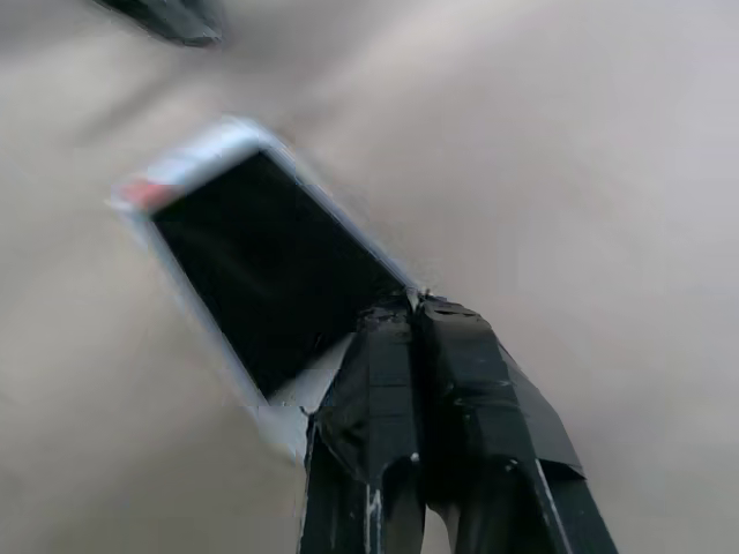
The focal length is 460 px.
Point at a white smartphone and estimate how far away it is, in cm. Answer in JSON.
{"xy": [206, 201], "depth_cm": 16.4}
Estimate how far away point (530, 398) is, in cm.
6.3
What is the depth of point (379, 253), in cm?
14.6
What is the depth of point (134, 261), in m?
0.16
